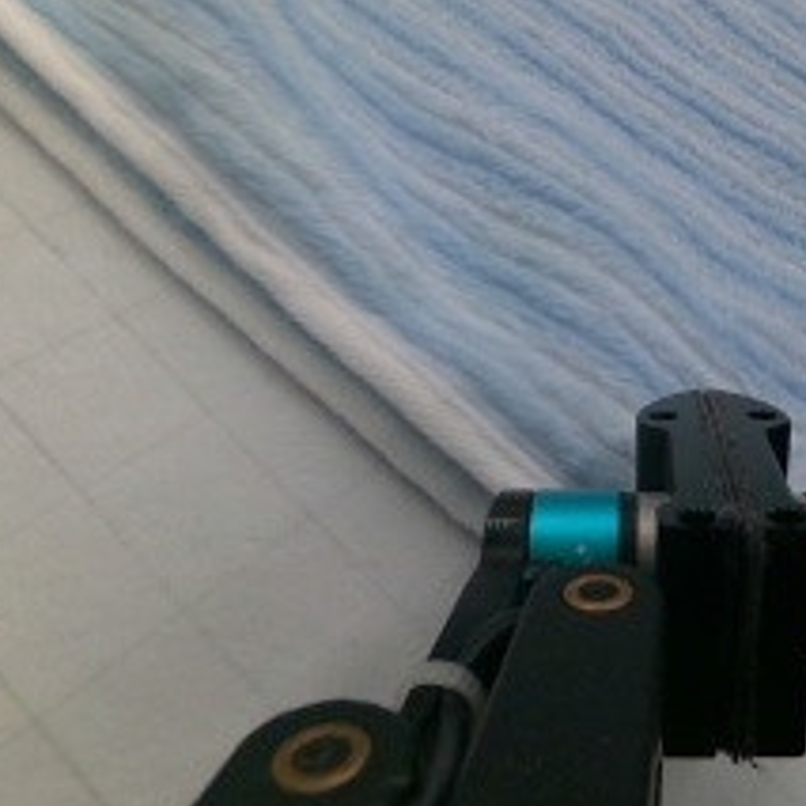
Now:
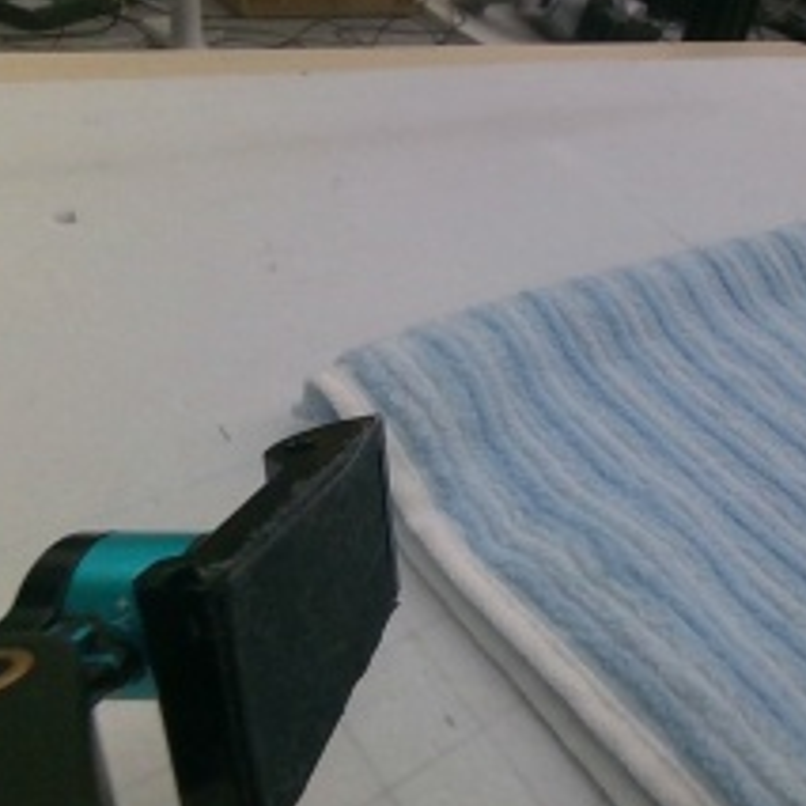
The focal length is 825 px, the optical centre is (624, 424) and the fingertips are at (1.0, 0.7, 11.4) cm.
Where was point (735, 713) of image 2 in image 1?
[242, 89]
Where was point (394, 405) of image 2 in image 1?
out of view
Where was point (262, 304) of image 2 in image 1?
out of view
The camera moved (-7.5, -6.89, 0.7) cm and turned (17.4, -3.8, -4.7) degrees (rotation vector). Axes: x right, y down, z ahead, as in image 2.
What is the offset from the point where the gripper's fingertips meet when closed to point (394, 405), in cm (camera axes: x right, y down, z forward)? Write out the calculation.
Match in image 1: out of view, so can't triangulate
Depth by eye ≈ 20.2 cm
Right of the camera = (x - centre x) × depth / focal length = (394 - 624) × 20.2 / 825 = -5.6 cm
Down from the camera = (y - centre y) × depth / focal length = (405 - 424) × 20.2 / 825 = -0.5 cm
From the fingertips = (right, down, depth) - fingertips = (-5.6, -0.5, 20.2) - (1.0, 0.7, 11.4) = (-6.6, -1.2, 8.8) cm
Between the fingers? no
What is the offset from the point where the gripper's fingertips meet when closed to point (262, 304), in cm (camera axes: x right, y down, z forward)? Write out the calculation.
Match in image 1: out of view, so can't triangulate
Depth by eye ≈ 22.8 cm
Right of the camera = (x - centre x) × depth / focal length = (262 - 624) × 22.8 / 825 = -10.0 cm
Down from the camera = (y - centre y) × depth / focal length = (304 - 424) × 22.8 / 825 = -3.3 cm
From the fingertips = (right, down, depth) - fingertips = (-10.0, -3.3, 22.8) - (1.0, 0.7, 11.4) = (-11.0, -4.0, 11.4) cm
Between the fingers? no
